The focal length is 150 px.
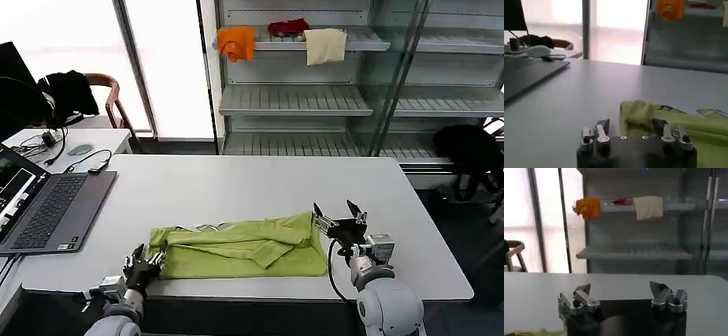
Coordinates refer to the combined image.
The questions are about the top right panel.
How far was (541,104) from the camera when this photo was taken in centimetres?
28.4

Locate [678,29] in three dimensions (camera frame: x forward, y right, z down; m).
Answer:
(1.377, 0.583, -0.508)

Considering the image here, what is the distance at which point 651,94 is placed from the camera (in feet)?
1.163

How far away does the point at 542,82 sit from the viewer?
389mm

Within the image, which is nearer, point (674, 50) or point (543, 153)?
point (543, 153)

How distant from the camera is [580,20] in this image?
5.779 feet

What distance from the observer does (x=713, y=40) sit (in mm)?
1357

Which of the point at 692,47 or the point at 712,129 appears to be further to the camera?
the point at 692,47

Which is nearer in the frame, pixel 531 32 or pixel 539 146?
pixel 539 146

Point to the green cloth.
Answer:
(690, 129)

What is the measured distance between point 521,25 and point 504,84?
2.295 ft

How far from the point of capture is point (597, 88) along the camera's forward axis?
373 mm

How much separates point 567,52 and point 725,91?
2.335 feet

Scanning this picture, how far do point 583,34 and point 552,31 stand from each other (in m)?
0.402

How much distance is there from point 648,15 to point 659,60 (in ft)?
1.093

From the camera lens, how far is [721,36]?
133.1 centimetres

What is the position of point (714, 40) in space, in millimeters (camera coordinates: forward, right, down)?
(1354, 921, -401)

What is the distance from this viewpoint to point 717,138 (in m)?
0.192
